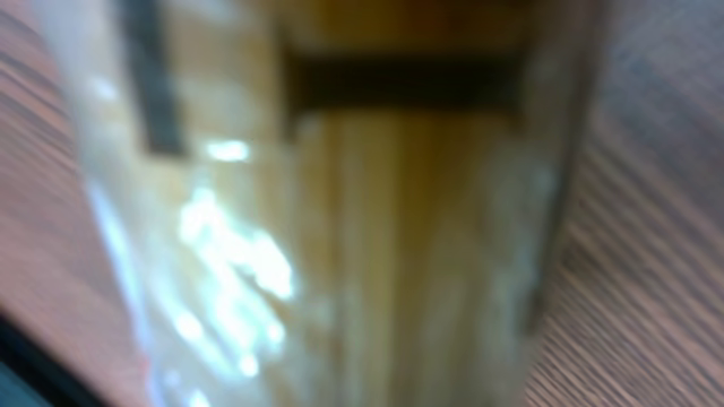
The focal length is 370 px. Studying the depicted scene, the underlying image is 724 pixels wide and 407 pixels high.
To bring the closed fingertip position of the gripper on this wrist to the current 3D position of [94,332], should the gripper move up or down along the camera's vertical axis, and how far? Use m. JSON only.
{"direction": "down", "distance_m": 0.039}

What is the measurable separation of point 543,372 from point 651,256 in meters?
0.050

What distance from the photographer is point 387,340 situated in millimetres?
115

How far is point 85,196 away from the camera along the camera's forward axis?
0.521 feet

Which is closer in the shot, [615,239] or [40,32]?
[615,239]

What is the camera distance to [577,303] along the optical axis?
0.343 ft

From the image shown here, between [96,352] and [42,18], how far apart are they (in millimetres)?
178

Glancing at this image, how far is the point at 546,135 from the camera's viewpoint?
3.32 inches

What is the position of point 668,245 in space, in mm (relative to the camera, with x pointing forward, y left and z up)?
(91, -78, -11)

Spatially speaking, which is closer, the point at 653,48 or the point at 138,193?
the point at 653,48

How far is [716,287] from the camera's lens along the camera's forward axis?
0.299 ft

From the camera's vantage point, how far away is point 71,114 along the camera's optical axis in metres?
0.141

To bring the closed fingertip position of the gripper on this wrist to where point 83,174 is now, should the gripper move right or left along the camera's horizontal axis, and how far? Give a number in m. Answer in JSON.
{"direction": "left", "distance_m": 0.116}

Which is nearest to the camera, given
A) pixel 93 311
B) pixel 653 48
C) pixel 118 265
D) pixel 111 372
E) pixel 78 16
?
pixel 653 48

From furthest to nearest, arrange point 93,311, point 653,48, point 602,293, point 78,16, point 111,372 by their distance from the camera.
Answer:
point 111,372
point 93,311
point 78,16
point 602,293
point 653,48

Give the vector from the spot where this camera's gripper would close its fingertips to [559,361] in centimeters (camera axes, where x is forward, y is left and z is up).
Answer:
(1.9, -6.3, -1.5)

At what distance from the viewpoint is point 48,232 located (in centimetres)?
18.2

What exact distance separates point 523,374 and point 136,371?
203 mm

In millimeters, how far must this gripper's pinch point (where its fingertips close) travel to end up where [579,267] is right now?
64

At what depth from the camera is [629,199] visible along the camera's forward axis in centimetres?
9.1

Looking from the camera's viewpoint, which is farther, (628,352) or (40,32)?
(40,32)

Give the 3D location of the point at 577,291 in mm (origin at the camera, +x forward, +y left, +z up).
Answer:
(103, -62, -25)

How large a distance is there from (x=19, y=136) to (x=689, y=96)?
9.31 inches

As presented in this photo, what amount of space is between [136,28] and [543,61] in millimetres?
117

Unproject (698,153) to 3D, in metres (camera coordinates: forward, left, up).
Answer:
(0.082, -0.077, 0.011)

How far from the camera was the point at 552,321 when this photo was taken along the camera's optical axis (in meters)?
0.109

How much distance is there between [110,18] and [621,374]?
0.639 feet
